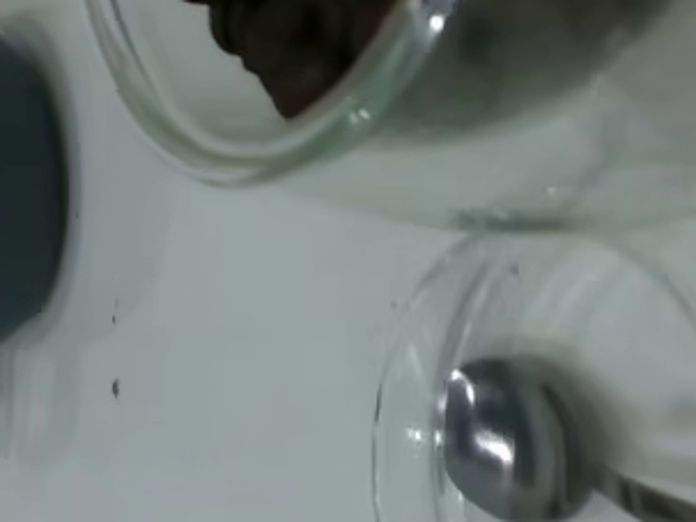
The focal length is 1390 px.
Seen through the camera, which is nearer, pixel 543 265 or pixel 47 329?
pixel 543 265

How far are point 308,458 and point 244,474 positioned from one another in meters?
0.026

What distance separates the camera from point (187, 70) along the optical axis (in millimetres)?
175

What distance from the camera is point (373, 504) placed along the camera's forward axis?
262 millimetres

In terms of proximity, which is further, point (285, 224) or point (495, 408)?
point (285, 224)

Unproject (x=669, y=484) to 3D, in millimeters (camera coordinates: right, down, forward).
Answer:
(46, 32, 204)

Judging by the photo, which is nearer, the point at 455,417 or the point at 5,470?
the point at 455,417

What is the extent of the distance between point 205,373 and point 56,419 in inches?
3.27

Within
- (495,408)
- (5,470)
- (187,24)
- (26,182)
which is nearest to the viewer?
(187,24)

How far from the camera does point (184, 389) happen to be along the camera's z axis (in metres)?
0.318

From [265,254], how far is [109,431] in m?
0.088

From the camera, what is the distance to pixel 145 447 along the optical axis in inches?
13.17

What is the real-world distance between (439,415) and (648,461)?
0.047 m

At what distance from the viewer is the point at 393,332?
254 millimetres

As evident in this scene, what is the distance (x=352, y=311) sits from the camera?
0.265m

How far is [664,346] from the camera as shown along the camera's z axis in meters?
0.204

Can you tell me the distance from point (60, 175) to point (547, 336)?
17.6 cm

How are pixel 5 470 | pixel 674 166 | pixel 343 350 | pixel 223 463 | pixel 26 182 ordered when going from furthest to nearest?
1. pixel 5 470
2. pixel 26 182
3. pixel 223 463
4. pixel 343 350
5. pixel 674 166

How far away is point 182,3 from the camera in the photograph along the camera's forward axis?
0.177 m

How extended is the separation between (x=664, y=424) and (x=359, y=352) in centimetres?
7.3

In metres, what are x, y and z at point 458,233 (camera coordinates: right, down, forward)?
(0.019, -0.005, 0.239)

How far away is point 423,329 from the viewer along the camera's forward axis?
0.813ft

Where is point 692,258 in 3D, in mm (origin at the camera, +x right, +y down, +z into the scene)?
(48, 0, 199)
